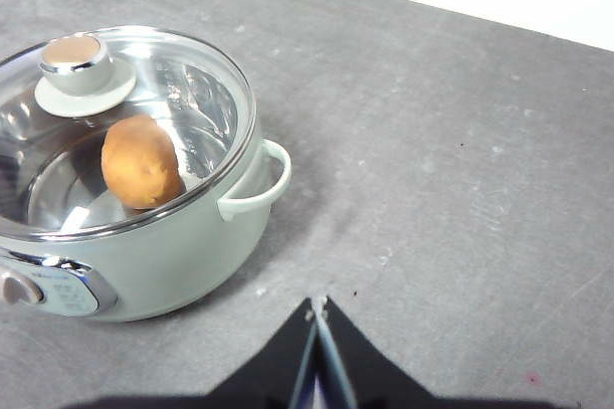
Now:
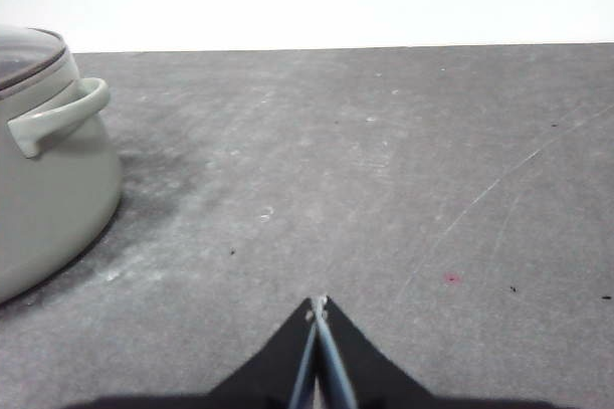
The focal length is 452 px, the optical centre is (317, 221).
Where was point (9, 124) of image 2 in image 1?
[219, 201]
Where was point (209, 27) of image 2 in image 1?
out of view
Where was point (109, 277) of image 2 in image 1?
[258, 292]
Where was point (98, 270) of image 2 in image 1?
[249, 281]
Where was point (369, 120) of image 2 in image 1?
[494, 150]
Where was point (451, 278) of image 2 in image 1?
[532, 379]
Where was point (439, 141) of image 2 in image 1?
[557, 203]
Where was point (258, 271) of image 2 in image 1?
[375, 321]
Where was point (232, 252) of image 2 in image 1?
[354, 293]
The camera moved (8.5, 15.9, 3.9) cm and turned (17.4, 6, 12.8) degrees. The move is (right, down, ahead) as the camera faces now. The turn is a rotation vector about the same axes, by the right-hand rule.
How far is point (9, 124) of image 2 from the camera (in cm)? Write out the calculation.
Same point in image 1: (219, 201)
Lens distortion: small
Without the rotation = (219, 201) rotated by (-17.4, -6, -12.8) degrees = (177, 371)
Shift in y = 371 − 124 = 247 px
Pixels from centre = 371 − 221 = 150 px
Depth = (focal length × move down − pixels from centre × move ahead) ÷ shift = (452 × 15.9 − 150 × 3.9) ÷ 247 = (7186.8 − 585) ÷ 247 = 6601.8 ÷ 247 = 26.7 cm
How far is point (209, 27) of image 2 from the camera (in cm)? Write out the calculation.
Same point in image 1: out of view, so can't triangulate
Depth ≈ 79.2 cm
